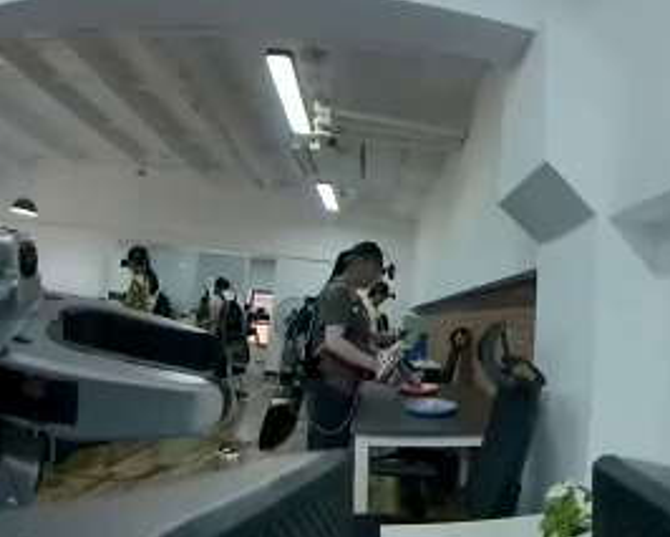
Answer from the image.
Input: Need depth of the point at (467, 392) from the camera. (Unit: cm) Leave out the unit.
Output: 225.8
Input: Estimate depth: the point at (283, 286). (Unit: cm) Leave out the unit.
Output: 504.1
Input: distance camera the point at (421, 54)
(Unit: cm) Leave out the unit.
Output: 252.6
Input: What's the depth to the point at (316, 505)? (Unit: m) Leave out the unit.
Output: 0.088
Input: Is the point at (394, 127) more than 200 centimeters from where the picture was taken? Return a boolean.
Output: true
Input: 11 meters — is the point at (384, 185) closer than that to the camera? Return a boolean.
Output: true
